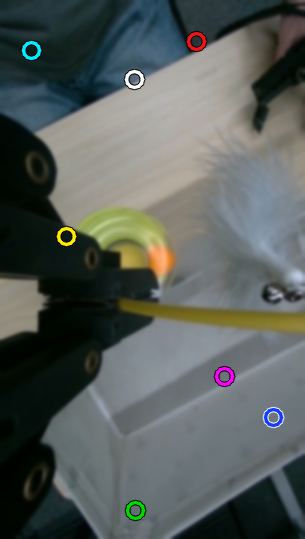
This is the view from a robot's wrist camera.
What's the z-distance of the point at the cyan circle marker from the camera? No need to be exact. 40 cm.
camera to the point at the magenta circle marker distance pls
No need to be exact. 51 cm.
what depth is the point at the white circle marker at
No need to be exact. 45 cm.
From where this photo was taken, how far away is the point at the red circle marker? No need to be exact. 103 cm.
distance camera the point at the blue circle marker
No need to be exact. 41 cm.
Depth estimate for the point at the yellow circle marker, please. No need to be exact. 6 cm.
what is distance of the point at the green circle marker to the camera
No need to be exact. 37 cm.
